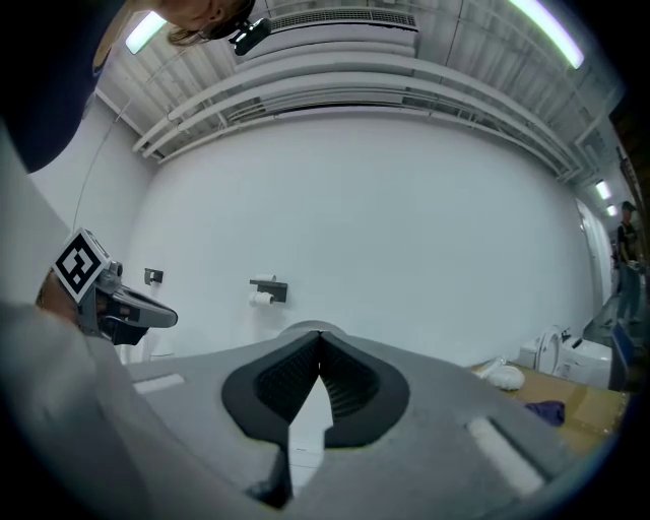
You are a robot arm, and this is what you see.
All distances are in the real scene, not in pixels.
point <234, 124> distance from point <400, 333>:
209.0 cm.
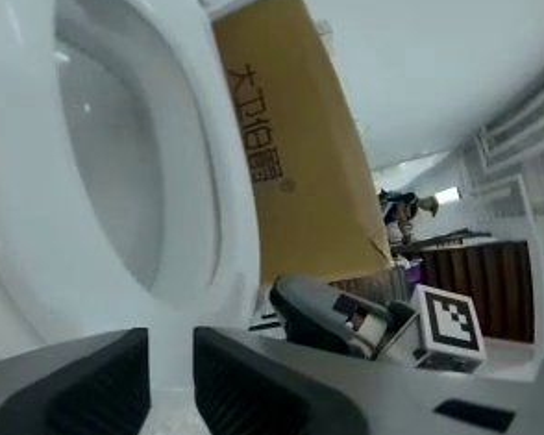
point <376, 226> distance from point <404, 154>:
328.8 cm.
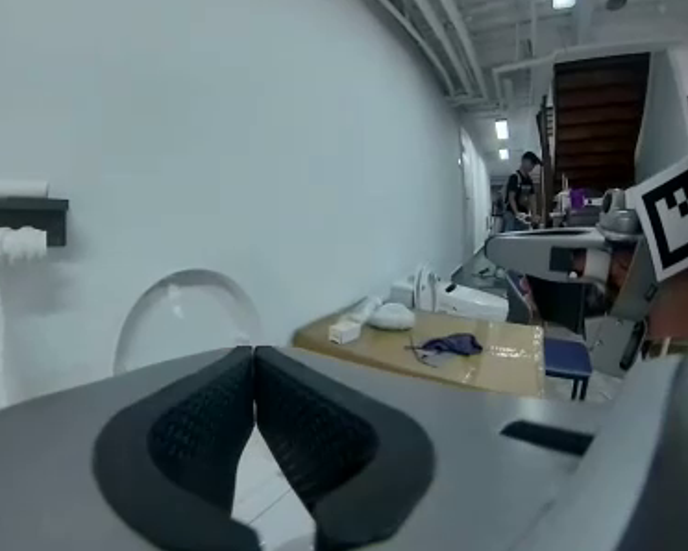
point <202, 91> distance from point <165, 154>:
22.6 cm.
